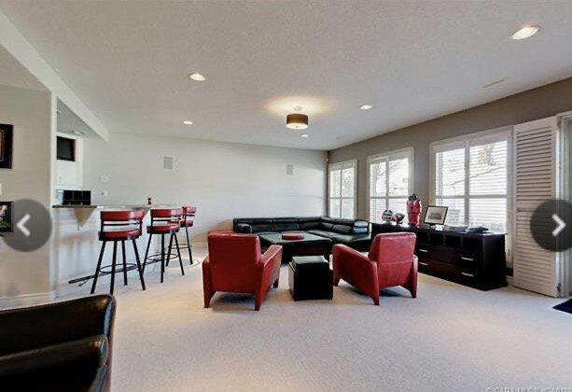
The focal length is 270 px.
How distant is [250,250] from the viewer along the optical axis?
288cm

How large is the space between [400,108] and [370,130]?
54.0 inches

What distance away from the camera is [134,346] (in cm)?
220

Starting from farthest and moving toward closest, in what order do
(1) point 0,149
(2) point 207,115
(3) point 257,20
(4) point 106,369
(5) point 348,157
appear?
(5) point 348,157 → (2) point 207,115 → (1) point 0,149 → (3) point 257,20 → (4) point 106,369

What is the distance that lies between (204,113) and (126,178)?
9.29ft

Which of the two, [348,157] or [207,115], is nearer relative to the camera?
[207,115]

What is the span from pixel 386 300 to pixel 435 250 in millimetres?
1535

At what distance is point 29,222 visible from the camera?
304 cm

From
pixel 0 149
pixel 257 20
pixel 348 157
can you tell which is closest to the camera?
pixel 257 20

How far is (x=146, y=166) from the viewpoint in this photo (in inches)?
245

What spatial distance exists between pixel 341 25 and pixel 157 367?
3.02 metres

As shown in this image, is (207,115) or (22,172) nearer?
(22,172)

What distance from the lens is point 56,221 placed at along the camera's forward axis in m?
3.18

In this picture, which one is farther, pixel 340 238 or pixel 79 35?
pixel 340 238

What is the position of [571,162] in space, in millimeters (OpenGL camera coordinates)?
(3493, 405, -3299)

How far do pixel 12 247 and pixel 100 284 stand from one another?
3.52 feet

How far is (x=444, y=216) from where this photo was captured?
446 cm

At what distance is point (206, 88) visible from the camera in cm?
356

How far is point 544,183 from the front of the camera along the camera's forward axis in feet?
10.9

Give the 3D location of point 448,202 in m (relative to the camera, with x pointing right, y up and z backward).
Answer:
(2.82, -0.11, -4.68)

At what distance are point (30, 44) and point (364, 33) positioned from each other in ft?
10.2

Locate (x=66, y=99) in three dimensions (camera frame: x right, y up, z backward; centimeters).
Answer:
(-285, 125, -350)

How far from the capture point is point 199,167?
6.62m
